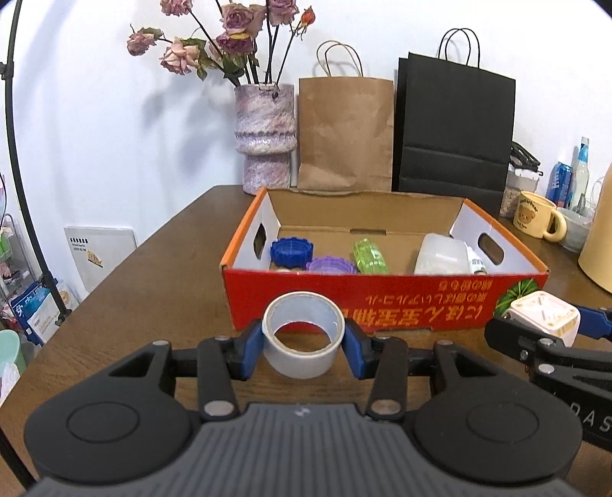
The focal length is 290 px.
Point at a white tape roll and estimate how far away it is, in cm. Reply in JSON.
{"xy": [311, 307], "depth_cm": 16.4}
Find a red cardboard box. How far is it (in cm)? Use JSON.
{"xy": [400, 299], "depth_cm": 23.5}
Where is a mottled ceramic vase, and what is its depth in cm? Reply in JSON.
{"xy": [266, 138], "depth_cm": 54.0}
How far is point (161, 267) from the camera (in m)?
0.36
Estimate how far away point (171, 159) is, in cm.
71.4
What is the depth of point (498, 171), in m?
0.50
